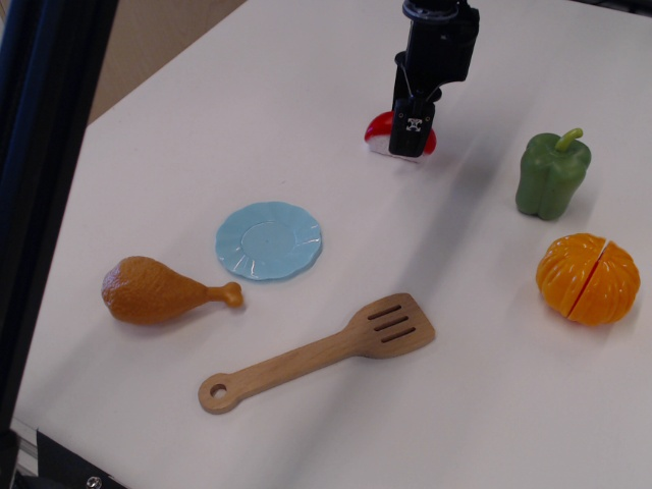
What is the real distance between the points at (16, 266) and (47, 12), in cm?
7.0
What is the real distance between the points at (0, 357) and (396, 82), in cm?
41.6
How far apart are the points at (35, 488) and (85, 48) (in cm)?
18.9
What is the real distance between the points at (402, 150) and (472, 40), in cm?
9.9
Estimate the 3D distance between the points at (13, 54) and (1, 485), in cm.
13.4
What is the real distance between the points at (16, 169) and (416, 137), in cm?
36.9
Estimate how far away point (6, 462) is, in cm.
19.7
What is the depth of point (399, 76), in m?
0.525
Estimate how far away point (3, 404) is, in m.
0.192
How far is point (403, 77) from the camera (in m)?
0.525
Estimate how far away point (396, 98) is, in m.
0.540
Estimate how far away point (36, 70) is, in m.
0.161
